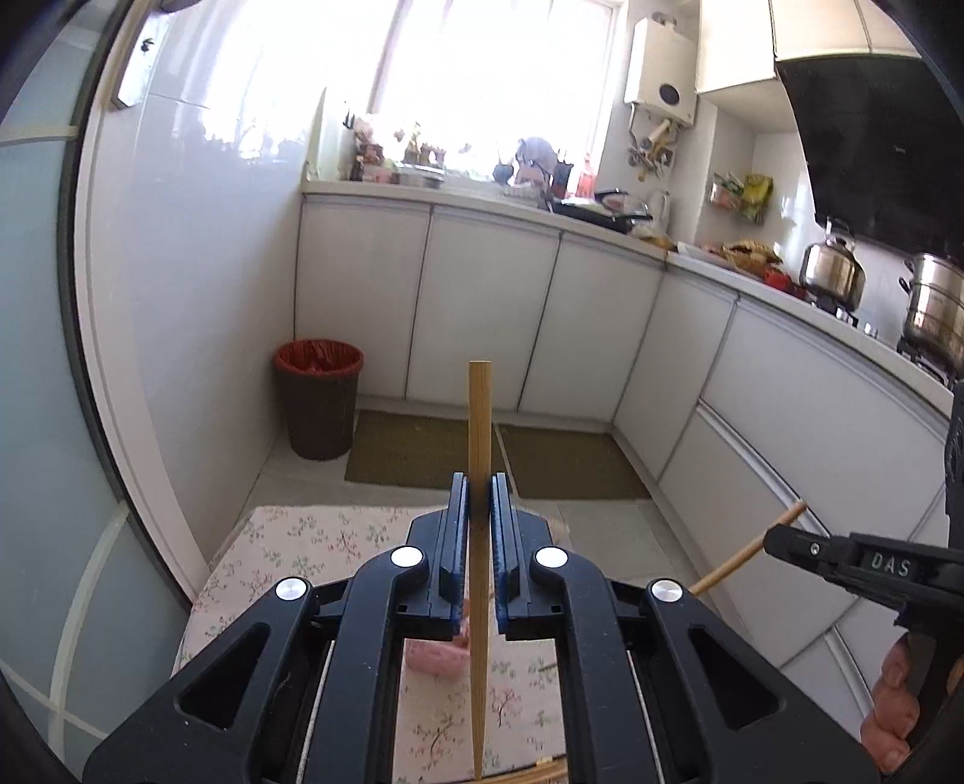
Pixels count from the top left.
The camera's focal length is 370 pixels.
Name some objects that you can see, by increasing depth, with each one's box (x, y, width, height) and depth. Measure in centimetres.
- brown trash can: [273, 340, 91, 120], 88.8 cm
- green floor mat: [345, 410, 160, 80], 115.6 cm
- green floor mat: [498, 425, 152, 75], 124.8 cm
- red bottle: [575, 153, 21, 45], 150.8 cm

